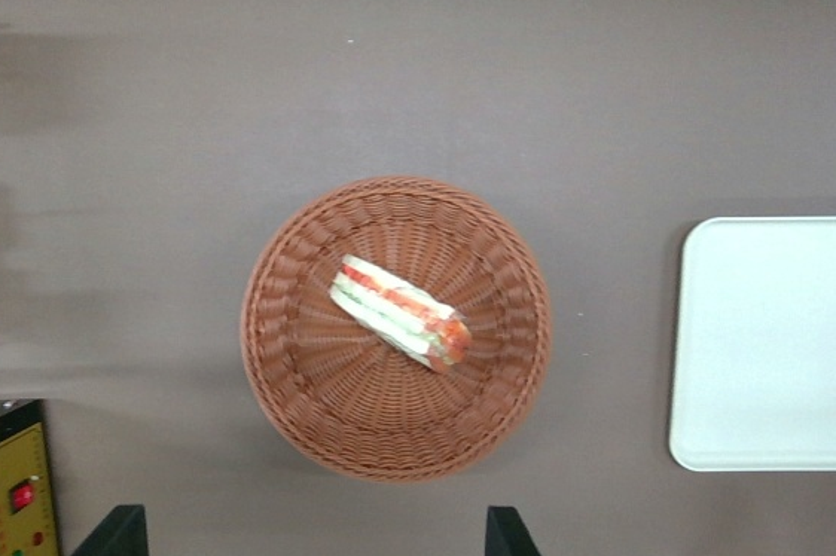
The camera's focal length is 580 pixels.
### Determine the physical width of the sandwich at (400, 312). Round it. Answer in a sentence.
Edge to edge, the sandwich at (400, 312) spans 5 cm.

### From this photo, how wide is the basket at (302, 403)? Round it. Answer in a sentence.
The breadth of the basket at (302, 403) is about 29 cm.

### How long would a straight line from the tray at (762, 345) to the basket at (302, 403) be? Round it. Answer in a sentence.
As the crow flies, the tray at (762, 345) to the basket at (302, 403) is 48 cm.

### I want the one farther from the camera, the sandwich at (400, 312) or the basket at (302, 403). Answer in a sentence.
Of the sandwich at (400, 312) and the basket at (302, 403), the one sitting further away is the basket.

